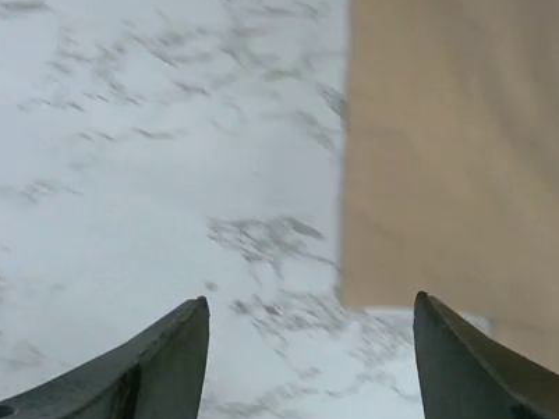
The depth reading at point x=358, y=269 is 26.9 cm.
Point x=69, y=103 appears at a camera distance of 29.9 cm.
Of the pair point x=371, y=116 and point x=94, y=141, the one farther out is point x=94, y=141.
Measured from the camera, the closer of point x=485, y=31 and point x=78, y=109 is point x=485, y=31.
